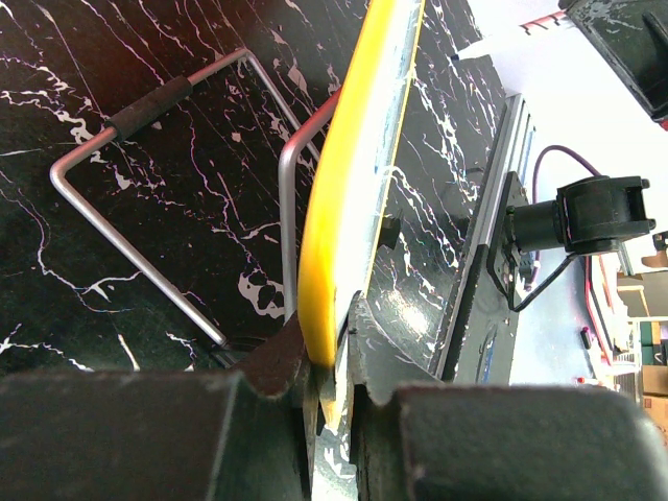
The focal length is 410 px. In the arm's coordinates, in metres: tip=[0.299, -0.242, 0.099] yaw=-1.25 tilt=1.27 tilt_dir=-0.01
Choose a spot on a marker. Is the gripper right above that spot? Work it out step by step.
Marker: pixel (553, 23)
Where the gripper would land: (203, 321)
Offset right in the image: about 0.105 m
Offset up in the image: about 0.161 m
Image right, in the arm's axes = (cos(yaw), sin(yaw)) = (cos(-1.25), sin(-1.25)) = (0.315, -0.949)
Image up, in the arm's axes = (-sin(yaw), cos(yaw)) = (0.949, 0.315)
Move = offset right * image right + offset up * image up = 0.105 * (0.315, -0.949) + 0.161 * (0.949, 0.315) = (0.186, -0.049) m
Goal = tip + move = (0.299, -0.242) + (0.186, -0.049) = (0.485, -0.291) m
Distance to move = sqrt(0.186^2 + (-0.049)^2) = 0.192 m
Lined up (within 0.02 m)? 0.192 >= 0.02, so no
